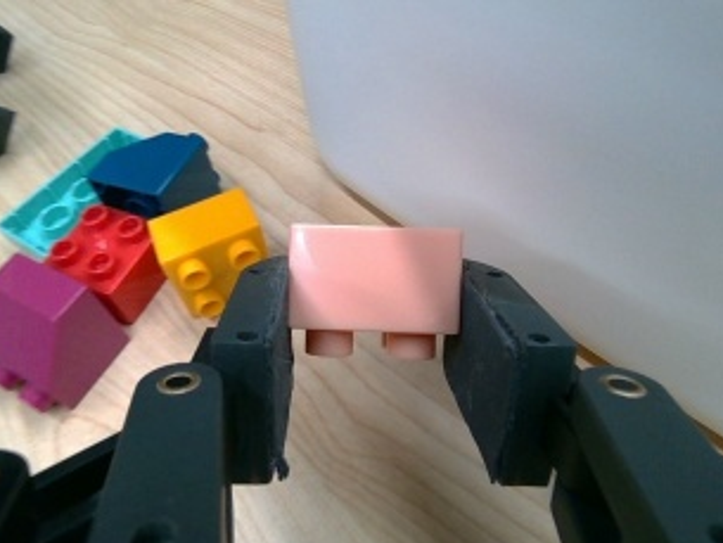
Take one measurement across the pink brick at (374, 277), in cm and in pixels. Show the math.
Real size ≈ 1.9 cm
Endpoints: (373, 330), (376, 228)
Apparent size = √((376 − 373)² + (330 − 228)²) = 102 px
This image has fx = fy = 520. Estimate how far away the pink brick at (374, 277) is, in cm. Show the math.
Depth = focal length × real size / apparent size = 520 × 1.9 / 102 = 9.7 cm
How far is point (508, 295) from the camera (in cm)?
8.7
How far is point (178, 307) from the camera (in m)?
0.179
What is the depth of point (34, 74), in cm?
28.1
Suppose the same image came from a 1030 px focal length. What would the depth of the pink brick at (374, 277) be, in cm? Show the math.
Depth = focal length × real size / apparent size = 1030 × 1.9 / 102 = 19.2 cm
